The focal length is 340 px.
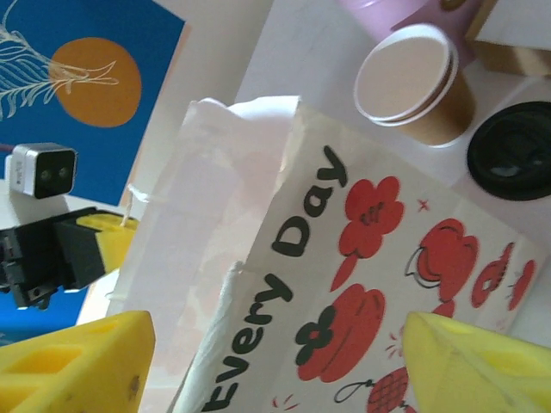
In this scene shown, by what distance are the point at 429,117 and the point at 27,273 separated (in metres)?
0.352

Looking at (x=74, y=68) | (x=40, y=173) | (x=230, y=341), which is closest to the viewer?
(x=230, y=341)

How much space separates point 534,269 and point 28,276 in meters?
0.393

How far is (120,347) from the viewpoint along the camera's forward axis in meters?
0.077

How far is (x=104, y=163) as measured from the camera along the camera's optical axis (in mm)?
678

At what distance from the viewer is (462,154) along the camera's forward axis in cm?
33.6

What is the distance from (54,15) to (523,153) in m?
0.706

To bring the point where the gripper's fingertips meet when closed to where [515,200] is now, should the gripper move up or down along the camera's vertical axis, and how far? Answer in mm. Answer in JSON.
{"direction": "up", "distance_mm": 39}

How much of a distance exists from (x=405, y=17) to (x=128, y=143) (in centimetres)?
57.5

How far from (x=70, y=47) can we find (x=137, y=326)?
678 millimetres

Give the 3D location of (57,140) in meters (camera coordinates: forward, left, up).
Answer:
(0.619, 0.400, 0.122)

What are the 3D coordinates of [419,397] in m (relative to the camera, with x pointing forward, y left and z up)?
(0.085, -0.037, -0.049)

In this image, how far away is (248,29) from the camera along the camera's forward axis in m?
0.774

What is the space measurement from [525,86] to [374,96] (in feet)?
0.460

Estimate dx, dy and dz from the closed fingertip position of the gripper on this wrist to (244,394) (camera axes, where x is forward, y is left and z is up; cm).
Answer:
(3.4, 1.2, -3.8)

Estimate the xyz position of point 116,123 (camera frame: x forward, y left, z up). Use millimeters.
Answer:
(670, 313, 166)

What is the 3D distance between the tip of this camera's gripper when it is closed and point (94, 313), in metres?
0.786

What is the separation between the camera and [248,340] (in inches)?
4.84

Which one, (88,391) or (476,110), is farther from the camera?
(476,110)

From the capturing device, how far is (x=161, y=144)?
2.410 ft

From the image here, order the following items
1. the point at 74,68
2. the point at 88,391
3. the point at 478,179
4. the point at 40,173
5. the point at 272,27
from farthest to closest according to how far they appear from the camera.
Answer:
the point at 272,27, the point at 74,68, the point at 478,179, the point at 40,173, the point at 88,391

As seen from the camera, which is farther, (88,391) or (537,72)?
(537,72)

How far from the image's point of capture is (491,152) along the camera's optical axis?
300 mm

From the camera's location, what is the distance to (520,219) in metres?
0.286

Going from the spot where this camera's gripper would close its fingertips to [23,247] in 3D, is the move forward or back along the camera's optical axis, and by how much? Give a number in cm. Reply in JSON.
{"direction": "forward", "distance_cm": 16.7}

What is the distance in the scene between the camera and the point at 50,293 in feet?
0.940

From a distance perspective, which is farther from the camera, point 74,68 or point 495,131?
point 74,68
